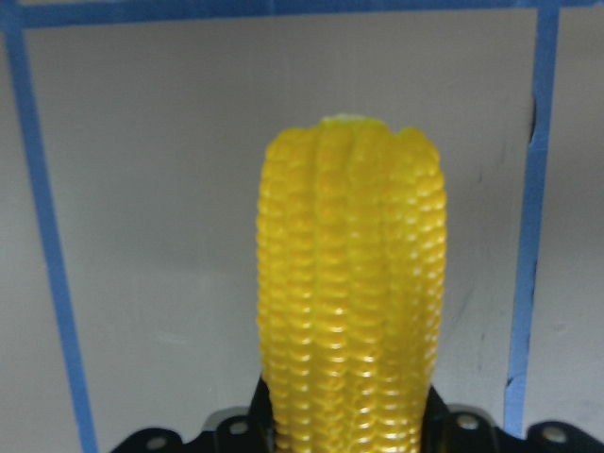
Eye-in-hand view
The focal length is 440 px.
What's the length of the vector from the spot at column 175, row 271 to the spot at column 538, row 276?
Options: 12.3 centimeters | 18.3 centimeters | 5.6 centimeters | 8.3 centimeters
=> 18.3 centimeters
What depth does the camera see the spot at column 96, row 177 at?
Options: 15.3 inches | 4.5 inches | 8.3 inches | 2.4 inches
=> 8.3 inches
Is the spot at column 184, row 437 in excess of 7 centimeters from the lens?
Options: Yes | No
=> Yes
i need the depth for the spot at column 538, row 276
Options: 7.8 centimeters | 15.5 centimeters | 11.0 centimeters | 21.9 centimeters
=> 21.9 centimeters
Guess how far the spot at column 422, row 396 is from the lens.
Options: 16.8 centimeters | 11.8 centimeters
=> 11.8 centimeters
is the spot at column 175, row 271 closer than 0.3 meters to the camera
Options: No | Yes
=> Yes
